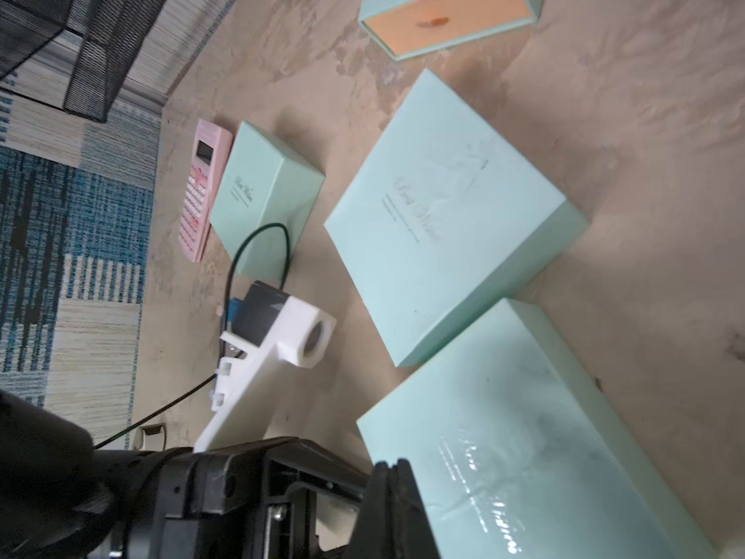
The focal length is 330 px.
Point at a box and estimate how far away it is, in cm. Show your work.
Pixel: (447, 224)
Edges: (360, 294), (510, 145)
Apparent size = sqrt((510 - 360)^2 + (294 - 145)^2) = 211 px
Real size: about 9.0 cm
Distance = focal length * real size / apparent size = 330 * 9.0 / 211 = 14.1 cm
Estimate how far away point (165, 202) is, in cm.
54.7
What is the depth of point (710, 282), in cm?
11.2
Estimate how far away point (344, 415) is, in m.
0.221
